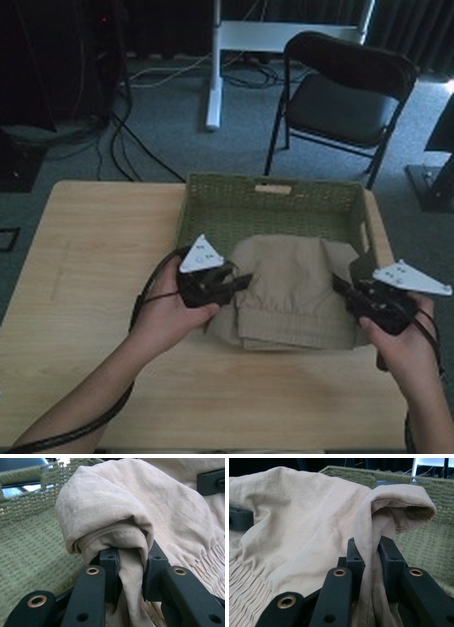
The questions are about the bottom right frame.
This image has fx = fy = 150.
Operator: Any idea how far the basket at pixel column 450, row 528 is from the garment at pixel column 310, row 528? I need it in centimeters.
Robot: 35.4cm
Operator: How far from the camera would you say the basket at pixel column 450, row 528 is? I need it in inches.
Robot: 13.7in
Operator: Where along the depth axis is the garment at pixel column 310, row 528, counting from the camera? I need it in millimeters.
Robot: 152mm
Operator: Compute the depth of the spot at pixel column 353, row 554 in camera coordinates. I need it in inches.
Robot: 3.3in
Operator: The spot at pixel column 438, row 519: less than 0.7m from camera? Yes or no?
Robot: yes
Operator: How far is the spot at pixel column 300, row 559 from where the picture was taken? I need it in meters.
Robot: 0.126m
